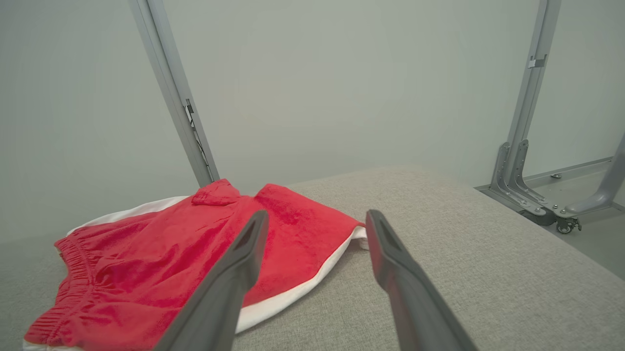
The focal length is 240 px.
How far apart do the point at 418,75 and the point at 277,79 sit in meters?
0.393

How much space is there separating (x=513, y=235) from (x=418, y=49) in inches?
23.02

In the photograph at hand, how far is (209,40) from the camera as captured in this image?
0.562 m

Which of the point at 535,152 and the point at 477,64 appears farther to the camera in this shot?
the point at 535,152

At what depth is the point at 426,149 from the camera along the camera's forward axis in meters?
0.783

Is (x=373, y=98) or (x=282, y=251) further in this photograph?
(x=373, y=98)

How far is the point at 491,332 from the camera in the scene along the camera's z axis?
6.68 inches

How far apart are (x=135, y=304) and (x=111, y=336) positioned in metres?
0.025

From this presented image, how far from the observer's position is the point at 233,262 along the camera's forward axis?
0.254ft

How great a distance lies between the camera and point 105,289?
206mm

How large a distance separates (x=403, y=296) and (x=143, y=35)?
2.415 ft

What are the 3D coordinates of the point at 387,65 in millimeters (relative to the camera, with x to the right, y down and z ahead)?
(203, -350, 646)

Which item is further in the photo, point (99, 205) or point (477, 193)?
point (99, 205)

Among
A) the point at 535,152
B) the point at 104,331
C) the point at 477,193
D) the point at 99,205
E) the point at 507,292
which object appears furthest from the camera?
the point at 535,152

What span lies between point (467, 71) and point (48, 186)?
122.9 cm

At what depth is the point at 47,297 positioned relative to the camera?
0.231m

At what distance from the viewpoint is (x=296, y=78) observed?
628 mm

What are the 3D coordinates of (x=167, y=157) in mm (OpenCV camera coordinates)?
(-401, -103, 663)

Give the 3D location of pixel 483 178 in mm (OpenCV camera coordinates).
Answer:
(633, -60, 882)

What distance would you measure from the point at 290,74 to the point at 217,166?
330 millimetres

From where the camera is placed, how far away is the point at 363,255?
0.242 m

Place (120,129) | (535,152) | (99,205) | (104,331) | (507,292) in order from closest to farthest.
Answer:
(104,331) < (507,292) < (120,129) < (99,205) < (535,152)

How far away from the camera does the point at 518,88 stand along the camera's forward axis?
0.731 m
